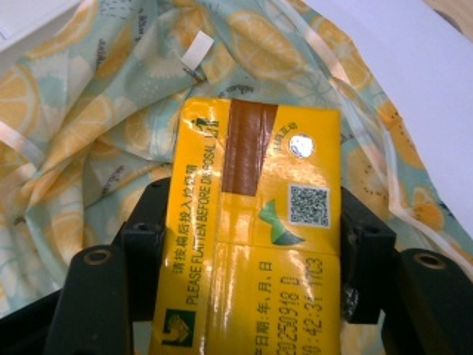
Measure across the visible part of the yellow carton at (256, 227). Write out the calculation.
True size ≈ 4.1 cm
Edges: (167, 227), (339, 227)
Apparent size = 339 - 167 = 172 px
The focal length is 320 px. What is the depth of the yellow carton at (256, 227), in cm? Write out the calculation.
Depth = focal length * true size / apparent size = 320 * 4.1 / 172 = 7.6 cm
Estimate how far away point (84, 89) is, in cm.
16.3
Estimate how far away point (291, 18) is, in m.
0.185
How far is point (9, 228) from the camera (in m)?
0.146
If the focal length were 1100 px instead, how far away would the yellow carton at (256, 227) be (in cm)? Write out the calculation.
Depth = focal length * true size / apparent size = 1100 * 4.1 / 172 = 26.2 cm
